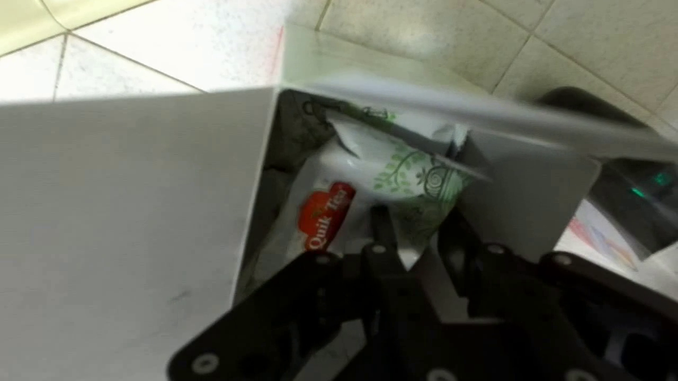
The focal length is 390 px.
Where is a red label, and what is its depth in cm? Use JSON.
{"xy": [327, 214], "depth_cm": 15.2}
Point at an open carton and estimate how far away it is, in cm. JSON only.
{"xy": [508, 207], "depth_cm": 15.8}
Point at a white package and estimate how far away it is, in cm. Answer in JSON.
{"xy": [365, 172], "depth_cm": 15.5}
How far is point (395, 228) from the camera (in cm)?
16.6
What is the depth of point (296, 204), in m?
0.151
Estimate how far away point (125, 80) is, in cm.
20.5
